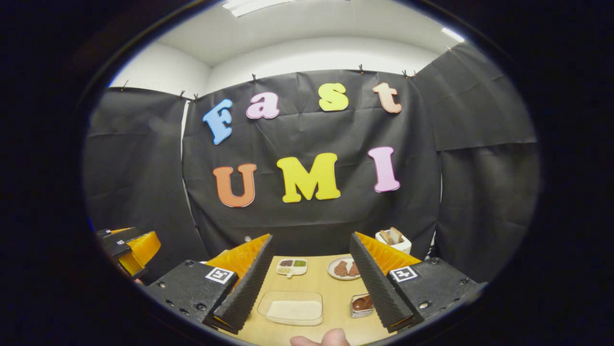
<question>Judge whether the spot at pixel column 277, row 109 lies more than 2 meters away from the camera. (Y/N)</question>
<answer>N</answer>
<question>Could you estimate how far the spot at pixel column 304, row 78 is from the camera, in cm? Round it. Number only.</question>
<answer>94</answer>
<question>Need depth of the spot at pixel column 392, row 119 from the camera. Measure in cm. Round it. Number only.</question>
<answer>89</answer>
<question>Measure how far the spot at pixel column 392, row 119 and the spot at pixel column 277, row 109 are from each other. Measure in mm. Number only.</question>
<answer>808</answer>
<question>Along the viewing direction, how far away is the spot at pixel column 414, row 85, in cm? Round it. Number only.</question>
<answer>85</answer>
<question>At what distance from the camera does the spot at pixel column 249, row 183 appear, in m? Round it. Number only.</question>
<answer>0.95</answer>
